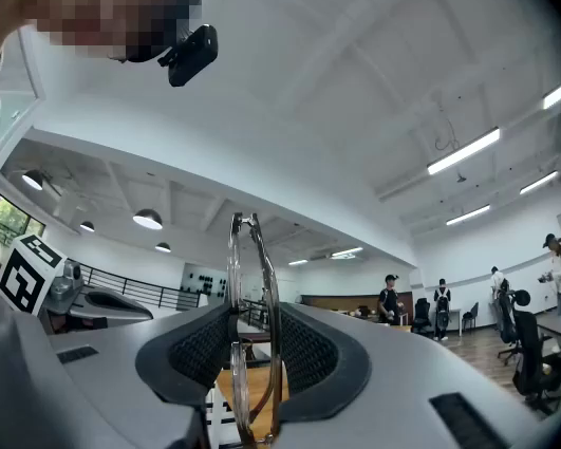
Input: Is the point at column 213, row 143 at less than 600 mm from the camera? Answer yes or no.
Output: No.
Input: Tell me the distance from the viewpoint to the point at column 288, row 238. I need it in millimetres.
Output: 5650 mm.
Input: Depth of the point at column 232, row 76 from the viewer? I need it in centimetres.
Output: 161.8 cm.
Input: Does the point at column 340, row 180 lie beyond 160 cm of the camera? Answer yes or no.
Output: Yes.
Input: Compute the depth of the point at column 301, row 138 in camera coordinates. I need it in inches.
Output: 88.8 in.
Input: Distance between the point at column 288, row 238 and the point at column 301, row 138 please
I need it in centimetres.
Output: 382.9 cm.
